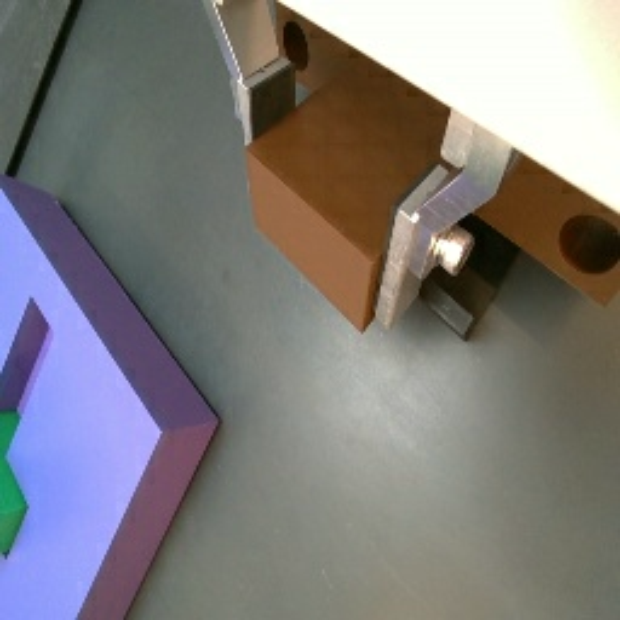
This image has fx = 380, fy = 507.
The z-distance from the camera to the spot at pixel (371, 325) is 209 mm.
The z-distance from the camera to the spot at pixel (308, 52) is 195 mm.
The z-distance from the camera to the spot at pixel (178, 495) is 242 mm.
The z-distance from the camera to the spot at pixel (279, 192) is 147 mm.
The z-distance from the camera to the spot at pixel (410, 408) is 197 mm.
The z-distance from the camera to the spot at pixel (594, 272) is 146 mm.
